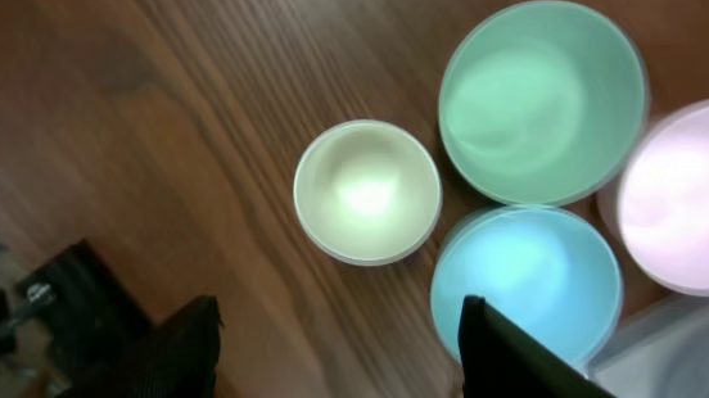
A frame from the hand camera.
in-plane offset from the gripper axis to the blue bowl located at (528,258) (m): right by 0.136; down by 0.120
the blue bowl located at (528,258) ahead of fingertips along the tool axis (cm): 17.2
